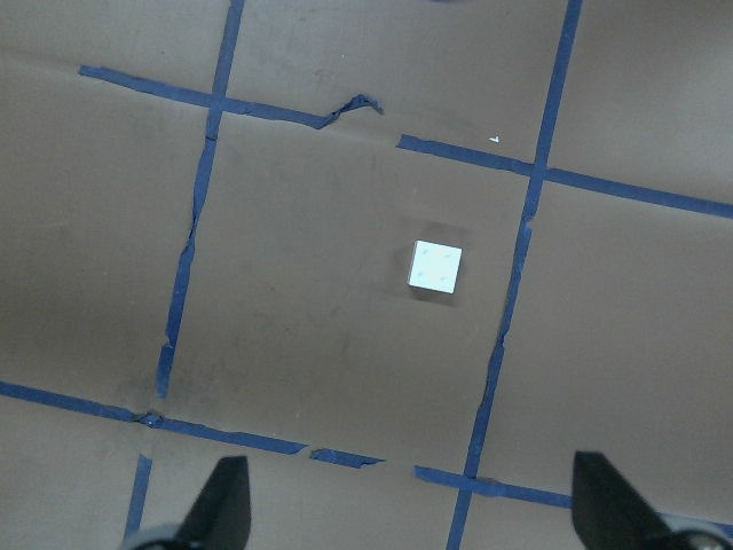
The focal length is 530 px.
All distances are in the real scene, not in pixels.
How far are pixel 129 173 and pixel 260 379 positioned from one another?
17.8 cm

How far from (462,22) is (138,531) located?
444 mm

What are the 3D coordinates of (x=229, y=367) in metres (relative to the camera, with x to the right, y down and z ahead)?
(-0.106, 0.071, 0.390)

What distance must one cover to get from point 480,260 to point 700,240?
164mm

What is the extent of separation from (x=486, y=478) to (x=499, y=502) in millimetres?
21

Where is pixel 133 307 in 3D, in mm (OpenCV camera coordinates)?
(-176, 27, 387)

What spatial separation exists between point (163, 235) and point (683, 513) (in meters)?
0.44

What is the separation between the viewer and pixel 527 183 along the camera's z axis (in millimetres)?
387

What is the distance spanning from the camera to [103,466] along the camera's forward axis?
15.40 inches

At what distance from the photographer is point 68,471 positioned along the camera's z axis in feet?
1.28

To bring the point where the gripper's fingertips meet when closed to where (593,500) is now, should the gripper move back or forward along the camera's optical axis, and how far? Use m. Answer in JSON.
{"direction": "back", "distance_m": 0.028}

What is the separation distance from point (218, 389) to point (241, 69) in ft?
0.77

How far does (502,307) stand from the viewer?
390 millimetres

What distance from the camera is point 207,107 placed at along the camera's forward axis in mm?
382

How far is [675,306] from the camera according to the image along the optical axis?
391 mm

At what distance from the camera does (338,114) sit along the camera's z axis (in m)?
0.38

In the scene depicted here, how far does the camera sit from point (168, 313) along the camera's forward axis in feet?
1.27

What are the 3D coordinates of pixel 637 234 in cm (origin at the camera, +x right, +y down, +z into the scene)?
(19.4, -2.7, 38.9)

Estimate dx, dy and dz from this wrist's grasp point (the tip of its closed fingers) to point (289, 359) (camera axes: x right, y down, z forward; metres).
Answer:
(-0.073, 0.005, 0.230)

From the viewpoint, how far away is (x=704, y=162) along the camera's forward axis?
1.270 feet

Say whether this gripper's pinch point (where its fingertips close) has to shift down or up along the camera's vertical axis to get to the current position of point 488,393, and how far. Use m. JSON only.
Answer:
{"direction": "down", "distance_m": 0.031}

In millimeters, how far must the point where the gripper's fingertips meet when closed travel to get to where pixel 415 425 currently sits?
240
